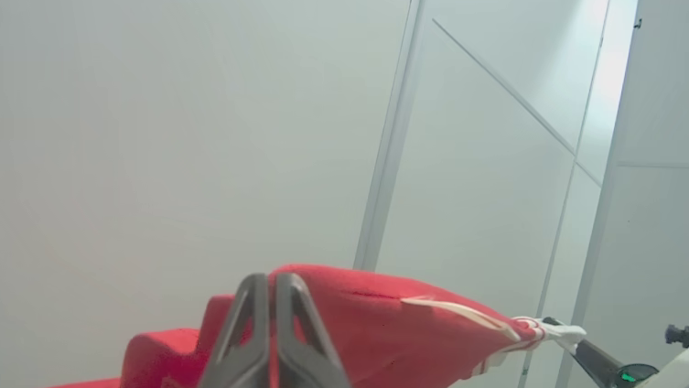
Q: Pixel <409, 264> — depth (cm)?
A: 78.9 cm
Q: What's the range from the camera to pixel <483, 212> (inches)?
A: 36.6 in
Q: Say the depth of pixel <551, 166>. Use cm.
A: 111.3 cm
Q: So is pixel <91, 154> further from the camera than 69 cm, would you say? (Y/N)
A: N
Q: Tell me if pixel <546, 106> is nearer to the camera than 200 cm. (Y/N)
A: Y
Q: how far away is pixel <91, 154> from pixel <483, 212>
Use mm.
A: 723 mm
